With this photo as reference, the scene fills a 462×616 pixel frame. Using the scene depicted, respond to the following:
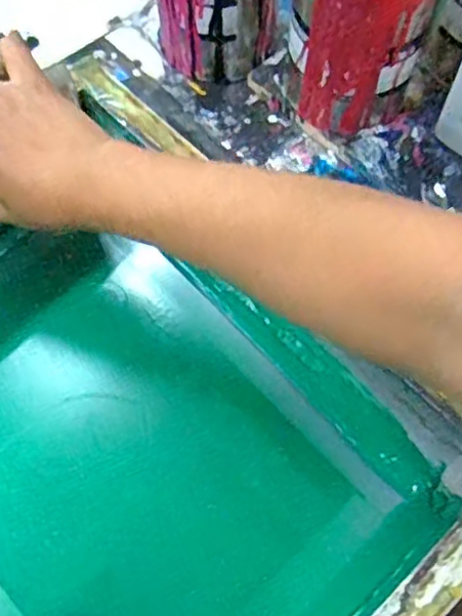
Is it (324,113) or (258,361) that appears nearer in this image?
(258,361)

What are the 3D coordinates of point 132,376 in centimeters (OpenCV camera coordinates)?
(-7.7, 5.4, 51.3)

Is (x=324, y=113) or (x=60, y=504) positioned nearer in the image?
(x=60, y=504)

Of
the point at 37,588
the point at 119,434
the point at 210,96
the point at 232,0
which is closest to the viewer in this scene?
the point at 37,588

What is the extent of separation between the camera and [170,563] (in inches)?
17.63

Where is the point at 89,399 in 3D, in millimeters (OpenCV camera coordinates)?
(-109, 71, 506)

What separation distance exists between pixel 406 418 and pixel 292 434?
0.084 meters

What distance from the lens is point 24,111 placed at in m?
0.404

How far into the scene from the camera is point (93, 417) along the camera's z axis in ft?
1.639

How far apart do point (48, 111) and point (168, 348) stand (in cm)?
19.6

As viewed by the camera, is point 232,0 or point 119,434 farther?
point 232,0

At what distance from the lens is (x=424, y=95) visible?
24.04 inches

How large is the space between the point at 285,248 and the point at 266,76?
1.078 ft

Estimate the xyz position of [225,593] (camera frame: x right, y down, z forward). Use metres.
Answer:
(-0.003, 0.193, 0.434)

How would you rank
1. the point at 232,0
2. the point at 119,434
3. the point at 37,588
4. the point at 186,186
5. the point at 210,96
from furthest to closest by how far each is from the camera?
the point at 210,96, the point at 232,0, the point at 119,434, the point at 37,588, the point at 186,186

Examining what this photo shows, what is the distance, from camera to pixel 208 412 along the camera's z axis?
49.4 centimetres

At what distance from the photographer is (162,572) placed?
0.444 meters

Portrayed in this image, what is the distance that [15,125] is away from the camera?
15.64 inches

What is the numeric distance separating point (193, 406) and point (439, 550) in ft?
0.665

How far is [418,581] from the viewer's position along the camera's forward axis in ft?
1.280

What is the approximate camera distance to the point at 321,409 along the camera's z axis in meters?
0.482

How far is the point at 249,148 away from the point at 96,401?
0.261 metres

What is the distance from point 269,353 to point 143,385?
101 millimetres
